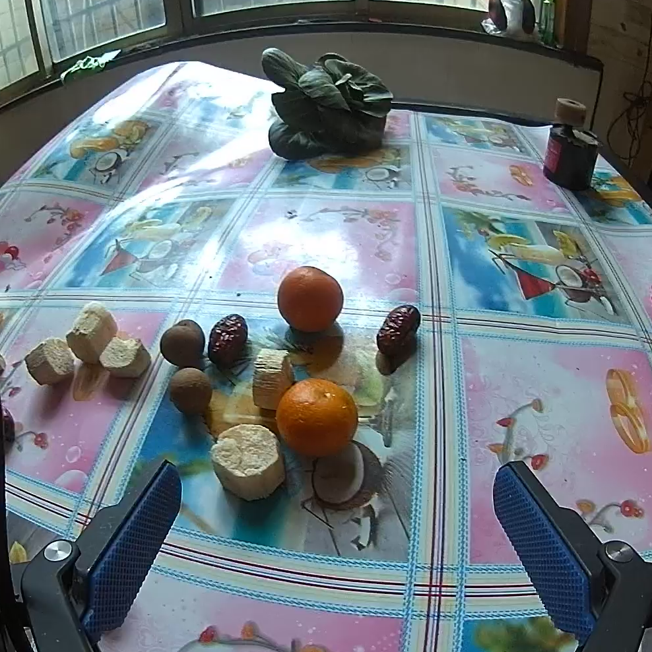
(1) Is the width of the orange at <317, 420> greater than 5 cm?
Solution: no
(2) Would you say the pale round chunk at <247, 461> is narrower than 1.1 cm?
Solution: no
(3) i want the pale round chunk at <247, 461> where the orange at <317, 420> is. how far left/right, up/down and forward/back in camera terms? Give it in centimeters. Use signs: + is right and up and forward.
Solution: 2.8, 1.7, 0.2
